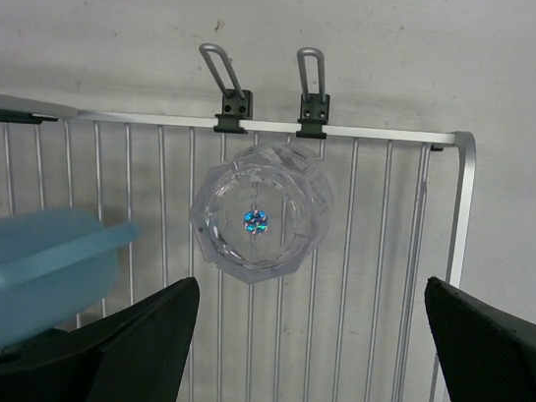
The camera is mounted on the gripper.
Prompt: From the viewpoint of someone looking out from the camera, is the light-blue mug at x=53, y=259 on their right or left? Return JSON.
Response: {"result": "left"}

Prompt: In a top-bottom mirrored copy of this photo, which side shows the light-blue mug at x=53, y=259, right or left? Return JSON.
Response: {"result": "left"}

